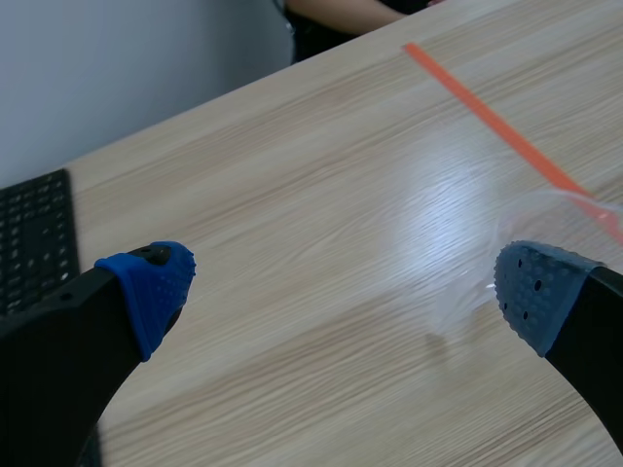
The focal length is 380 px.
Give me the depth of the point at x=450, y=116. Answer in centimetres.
48.0
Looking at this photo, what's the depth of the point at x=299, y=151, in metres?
0.490
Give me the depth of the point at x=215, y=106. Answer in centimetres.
56.4
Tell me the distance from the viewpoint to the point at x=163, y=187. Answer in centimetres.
49.7
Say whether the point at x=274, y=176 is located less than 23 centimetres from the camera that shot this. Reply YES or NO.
NO
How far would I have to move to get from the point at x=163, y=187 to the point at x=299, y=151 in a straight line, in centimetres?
18.3
